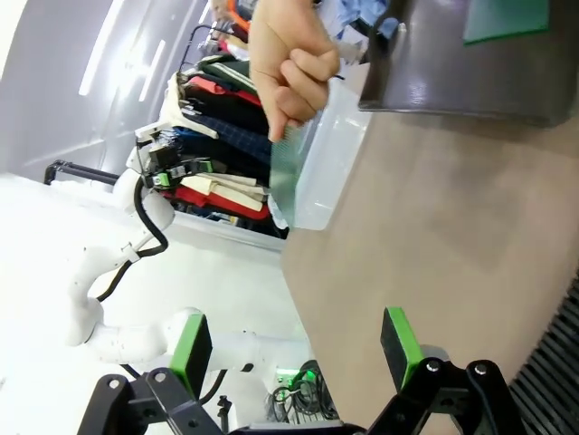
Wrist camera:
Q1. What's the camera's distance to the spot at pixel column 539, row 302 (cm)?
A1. 21.6 cm.

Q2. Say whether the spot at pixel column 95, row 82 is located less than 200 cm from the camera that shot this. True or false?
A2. False.

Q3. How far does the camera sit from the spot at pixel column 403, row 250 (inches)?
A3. 17.2 in.

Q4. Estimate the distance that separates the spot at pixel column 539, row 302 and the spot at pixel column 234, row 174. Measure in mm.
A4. 1811 mm.

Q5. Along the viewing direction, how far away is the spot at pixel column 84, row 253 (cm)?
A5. 72.8 cm.

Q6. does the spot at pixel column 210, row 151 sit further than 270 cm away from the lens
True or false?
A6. False.

